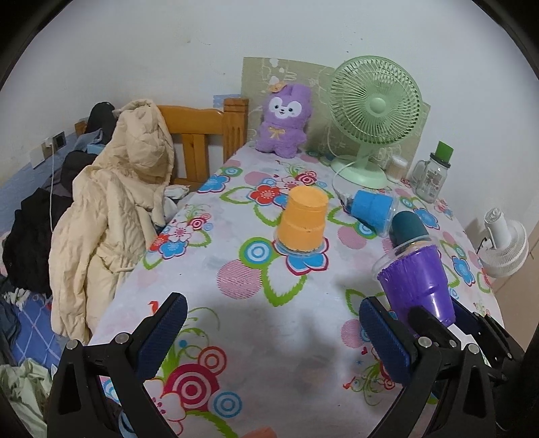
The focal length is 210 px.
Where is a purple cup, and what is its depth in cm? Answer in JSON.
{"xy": [410, 274], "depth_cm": 13.7}
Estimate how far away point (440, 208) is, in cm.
48.6
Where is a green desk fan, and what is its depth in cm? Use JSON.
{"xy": [375, 99], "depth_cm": 30.8}
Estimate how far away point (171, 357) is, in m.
0.169
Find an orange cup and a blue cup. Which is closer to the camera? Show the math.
Orange cup: at (300, 231), depth ≈ 26.8 cm
Blue cup: at (375, 210), depth ≈ 32.5 cm
Comparison: 26.8 < 32.5
Closer to the camera: orange cup
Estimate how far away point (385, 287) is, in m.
0.159
